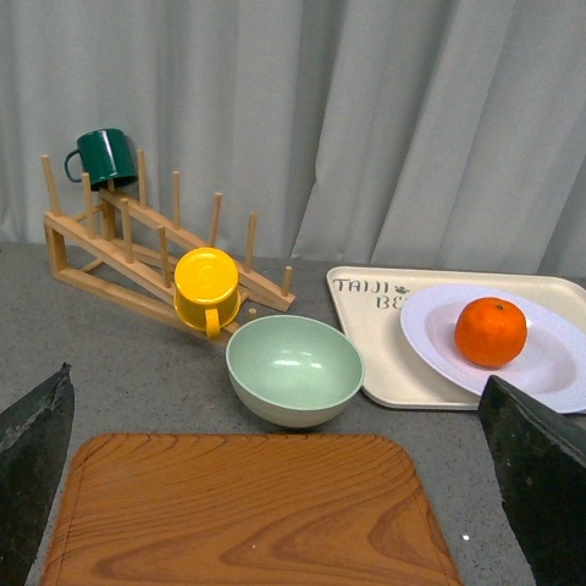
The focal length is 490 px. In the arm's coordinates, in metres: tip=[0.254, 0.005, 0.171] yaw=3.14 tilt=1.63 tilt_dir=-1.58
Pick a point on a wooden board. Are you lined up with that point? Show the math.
Wooden board: at (253, 514)
Spot straight below the gripper: below the image
Offset right in the image ≈ 0.019 m
Offset up in the image ≈ 0.188 m
Image right, in the arm's axes = (cos(yaw), sin(yaw)) = (cos(3.14), sin(3.14)) = (-1.000, 0.002)
Image up, in the arm's axes = (-sin(yaw), cos(yaw)) = (-0.002, -1.000)
Move = offset right × image right + offset up × image up = 0.019 × (-1.000, 0.002) + 0.188 × (-0.002, -1.000) = (-0.019, -0.188) m
Goal = tip + move = (0.254, 0.005) + (-0.019, -0.188) = (0.235, -0.183) m
Length of the move = √((-0.019)² + (-0.188)²) = 0.189 m
Lined up (within 0.02 m)? 0.189 ≥ 0.02, so no
